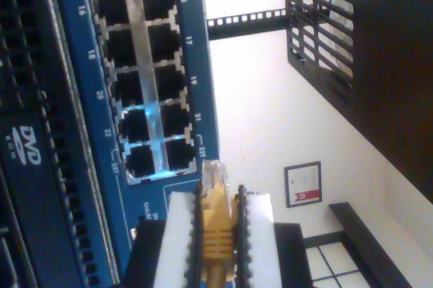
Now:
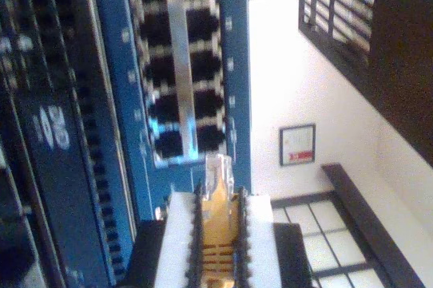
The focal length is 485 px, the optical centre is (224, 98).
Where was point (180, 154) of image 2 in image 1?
[152, 171]
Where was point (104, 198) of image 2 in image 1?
[77, 216]
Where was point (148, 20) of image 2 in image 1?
[113, 41]
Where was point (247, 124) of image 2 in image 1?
[216, 139]
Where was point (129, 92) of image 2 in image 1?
[99, 111]
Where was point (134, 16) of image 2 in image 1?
[100, 37]
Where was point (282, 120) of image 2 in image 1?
[285, 157]
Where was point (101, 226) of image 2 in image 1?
[76, 246]
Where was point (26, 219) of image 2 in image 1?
[4, 240]
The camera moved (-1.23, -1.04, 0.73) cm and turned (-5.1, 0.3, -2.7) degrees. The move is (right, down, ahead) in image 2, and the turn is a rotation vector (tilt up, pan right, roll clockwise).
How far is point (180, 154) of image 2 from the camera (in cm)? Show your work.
Match in image 1: (152, 171)
Lens distortion: small
Corrected for the turn = (152, 171) rotated by (5.1, -0.3, 2.7) degrees = (148, 124)
Shift in x = 148 - 180 = -32 px
Pixels from centre = 148 - 224 = -76 px
Depth = (focal length * move right - pixels from centre * move ahead) / shift = (485 * (-1.23) - (-76) * 0.73) / (-32) = (-596.55 - (-55.48)) / (-32) = -541.07 / (-32) = 16.9 cm
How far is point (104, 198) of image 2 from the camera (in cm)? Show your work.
Match in image 1: (77, 216)
Lens distortion: small
Corrected for the turn = (77, 216) rotated by (5.1, -0.3, 2.7) degrees = (72, 164)
Shift in y = 164 - 198 = -34 px
Pixels from centre = 164 - 98 = 66 px
Depth = (focal length * move down - pixels from centre * move ahead) / shift = (485 * (-1.04) - 66 * 0.73) / (-34) = (-504.4 - 48.18) / (-34) = -552.58 / (-34) = 16.3 cm
